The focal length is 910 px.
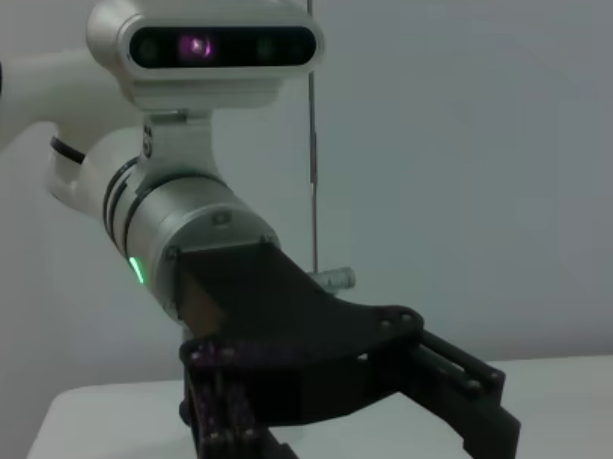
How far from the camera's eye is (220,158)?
78.2 centimetres

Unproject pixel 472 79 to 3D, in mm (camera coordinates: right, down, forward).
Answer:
(140, -127, 779)

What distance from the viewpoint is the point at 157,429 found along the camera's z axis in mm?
705

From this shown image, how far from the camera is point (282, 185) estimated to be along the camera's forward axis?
79.2cm

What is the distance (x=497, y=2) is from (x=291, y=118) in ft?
0.637

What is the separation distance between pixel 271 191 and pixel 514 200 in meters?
0.215

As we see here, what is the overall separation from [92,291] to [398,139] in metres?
0.299

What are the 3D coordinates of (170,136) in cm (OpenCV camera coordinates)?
(-5.9, -4.1, 40.1)

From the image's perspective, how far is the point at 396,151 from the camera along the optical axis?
791 millimetres

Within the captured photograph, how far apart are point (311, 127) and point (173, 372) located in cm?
25.6

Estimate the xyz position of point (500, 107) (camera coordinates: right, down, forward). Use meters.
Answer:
(0.166, -0.104, 0.788)

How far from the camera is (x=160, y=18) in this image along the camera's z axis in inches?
13.78

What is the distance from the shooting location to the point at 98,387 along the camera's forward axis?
791mm

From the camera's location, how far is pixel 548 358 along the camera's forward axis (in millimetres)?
854

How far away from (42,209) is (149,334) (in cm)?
14.4

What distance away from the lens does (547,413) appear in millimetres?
733

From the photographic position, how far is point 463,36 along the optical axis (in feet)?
2.524

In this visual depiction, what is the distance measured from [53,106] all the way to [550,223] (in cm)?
50.1
